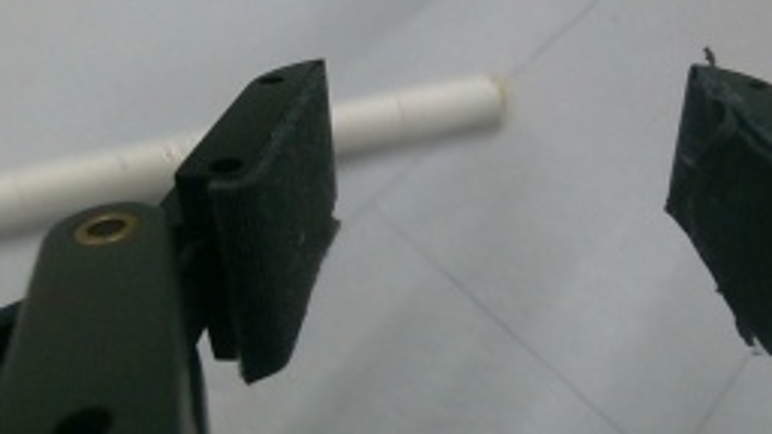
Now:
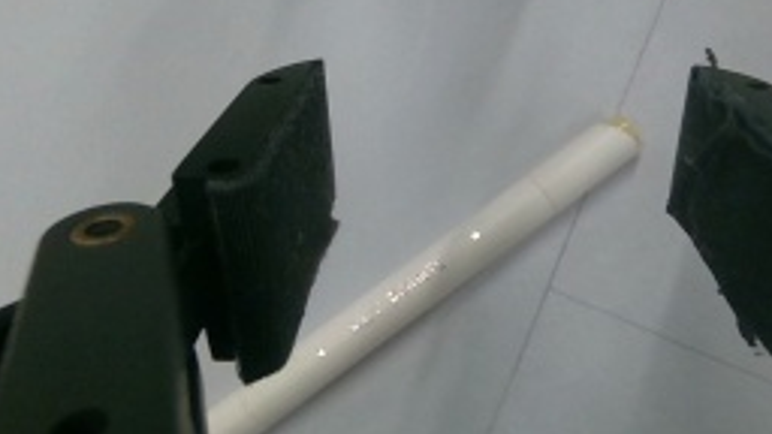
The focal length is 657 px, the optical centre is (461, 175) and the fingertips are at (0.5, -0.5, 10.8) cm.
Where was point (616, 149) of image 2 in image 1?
[483, 97]
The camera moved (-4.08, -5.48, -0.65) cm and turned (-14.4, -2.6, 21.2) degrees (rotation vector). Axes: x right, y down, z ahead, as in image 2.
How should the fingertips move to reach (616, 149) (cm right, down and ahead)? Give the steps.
Match in image 1: (483, 97)
Lens distortion: small
With the camera's turn undone = (483, 97) rotated by (14.4, 2.6, -21.2) degrees = (451, -84)
Disparity in y = -84 - 149 = -233 px
Pixels from centre = -84 - 175 = -259 px
Depth = (focal length · move down - pixels from centre · move ahead) / disparity = (657 · (-5.48) - (-259) · (-0.65)) / (-233) = (-3600.36 - 168.35) / (-233) = -3768.71 / (-233) = 16.2 cm
Right of the camera = (x - centre x) · depth / focal length = (616 - 461) · 16.2 / 657 = 3.8 cm
Down from the camera = (y - centre y) · depth / focal length = (149 - 175) · 16.2 / 657 = -0.6 cm
Offset = (right, down, depth) - fingertips = (3.8, -0.6, 16.2) - (0.5, -0.5, 10.8) = (3.3, -0.1, 5.4) cm
If I closed now, would that point be between the fingertips? no
